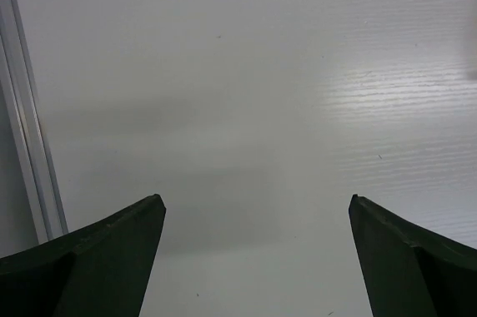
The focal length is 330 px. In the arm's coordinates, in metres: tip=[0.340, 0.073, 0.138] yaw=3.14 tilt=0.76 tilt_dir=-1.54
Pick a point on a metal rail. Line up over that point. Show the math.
Metal rail: pixel (29, 129)
Where the gripper would land: (266, 167)
Offset right in the picture: about -0.204 m
Offset up in the picture: about 0.037 m
Picture right, in the arm's axes = (cos(yaw), sin(yaw)) = (cos(3.14), sin(3.14)) = (-1.000, 0.002)
Picture up, in the arm's axes = (-sin(yaw), cos(yaw)) = (-0.002, -1.000)
Move = offset right * picture right + offset up * picture up = -0.204 * (-1.000, 0.002) + 0.037 * (-0.002, -1.000) = (0.204, -0.037) m
Target = tip + move = (0.340, 0.073) + (0.204, -0.037) = (0.544, 0.036) m
Distance to move = sqrt(0.204^2 + (-0.037)^2) = 0.207 m
Lined up already (within 0.02 m)? 0.207 >= 0.02, so no
